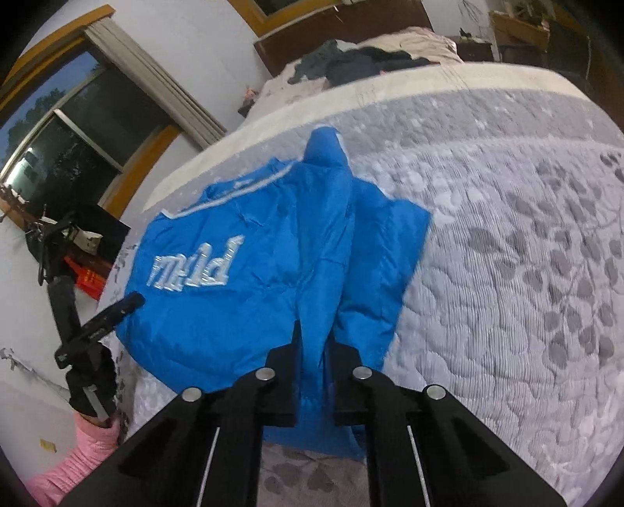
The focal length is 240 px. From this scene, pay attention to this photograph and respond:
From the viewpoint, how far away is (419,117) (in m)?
0.255

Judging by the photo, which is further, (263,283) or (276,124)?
(276,124)

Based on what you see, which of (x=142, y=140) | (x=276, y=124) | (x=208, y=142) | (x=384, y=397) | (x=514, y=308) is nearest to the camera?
(x=384, y=397)

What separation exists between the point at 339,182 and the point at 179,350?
0.208 m

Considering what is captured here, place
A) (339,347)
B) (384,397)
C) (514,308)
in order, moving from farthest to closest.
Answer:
(514,308) → (339,347) → (384,397)

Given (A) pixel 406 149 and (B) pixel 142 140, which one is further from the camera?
(B) pixel 142 140

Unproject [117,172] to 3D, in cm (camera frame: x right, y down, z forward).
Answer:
(-154.8, -74.7, 131.5)

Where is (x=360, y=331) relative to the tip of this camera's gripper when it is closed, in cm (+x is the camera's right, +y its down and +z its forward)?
(2.9, 0.4, 1.6)

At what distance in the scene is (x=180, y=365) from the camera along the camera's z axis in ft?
0.593

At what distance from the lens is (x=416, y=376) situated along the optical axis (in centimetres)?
14.4

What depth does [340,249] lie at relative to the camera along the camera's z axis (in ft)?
0.577

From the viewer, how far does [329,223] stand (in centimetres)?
18.4

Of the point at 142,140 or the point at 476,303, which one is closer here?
the point at 476,303

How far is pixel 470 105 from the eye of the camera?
0.222 metres

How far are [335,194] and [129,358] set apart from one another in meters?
0.472

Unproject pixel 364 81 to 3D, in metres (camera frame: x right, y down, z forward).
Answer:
(0.113, -0.400, 0.395)

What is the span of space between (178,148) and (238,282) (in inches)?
85.03

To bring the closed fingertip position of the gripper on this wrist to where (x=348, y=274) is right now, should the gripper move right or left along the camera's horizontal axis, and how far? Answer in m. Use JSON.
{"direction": "right", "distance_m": 0.024}

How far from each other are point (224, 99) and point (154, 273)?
8.736ft

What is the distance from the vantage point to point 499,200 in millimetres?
162

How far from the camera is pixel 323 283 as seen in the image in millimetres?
164

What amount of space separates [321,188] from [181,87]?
2.345 metres

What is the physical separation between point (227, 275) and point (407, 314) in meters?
0.153

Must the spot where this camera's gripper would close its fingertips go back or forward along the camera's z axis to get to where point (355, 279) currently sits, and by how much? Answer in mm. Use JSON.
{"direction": "forward", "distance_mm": 33}

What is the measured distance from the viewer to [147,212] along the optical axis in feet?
2.247

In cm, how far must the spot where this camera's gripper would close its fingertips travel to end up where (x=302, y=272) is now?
5.8

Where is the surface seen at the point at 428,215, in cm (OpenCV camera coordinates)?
(9.0, -4.0, 16.7)
